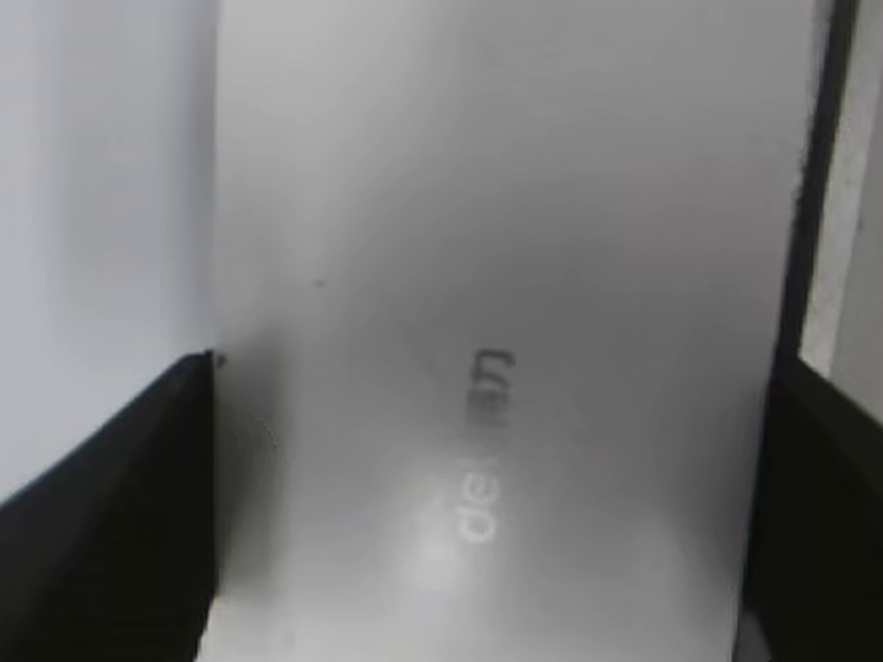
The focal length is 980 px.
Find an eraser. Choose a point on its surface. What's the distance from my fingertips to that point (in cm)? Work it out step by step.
Where the fingertips would meet: at (479, 413), depth ≈ 12.1 cm
Eraser: at (505, 166), depth ≈ 10.3 cm
Forward = object depth - fingertip depth = 10.3 - 12.1 = -1.8 cm
Right of the fingertips ≈ 0.3 cm
Down from the fingertips ≈ -3.0 cm
Total distance = √(forward² + right² + down²) = √((-1.8)² + 0.3² + (-3.0)²) = 3.5 cm
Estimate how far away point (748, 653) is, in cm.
14.0
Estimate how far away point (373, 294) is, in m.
0.105
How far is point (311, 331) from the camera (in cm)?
10.6
